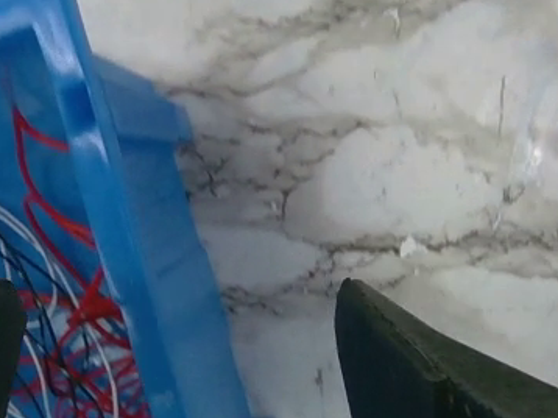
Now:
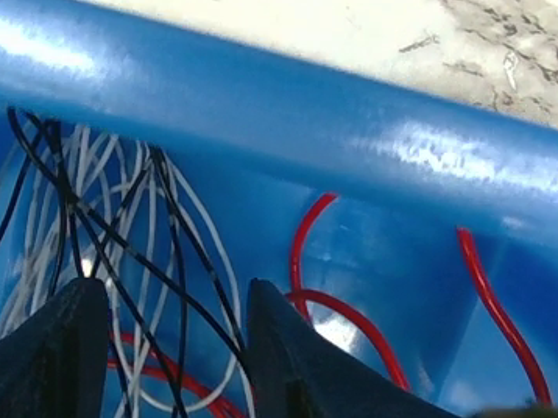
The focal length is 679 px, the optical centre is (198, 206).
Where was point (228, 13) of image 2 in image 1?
out of view
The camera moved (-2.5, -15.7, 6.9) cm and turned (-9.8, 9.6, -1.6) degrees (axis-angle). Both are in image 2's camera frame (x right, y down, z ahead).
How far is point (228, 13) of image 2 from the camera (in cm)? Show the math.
Match in image 1: out of view, so can't triangulate
Estimated depth ~ 17.1 cm
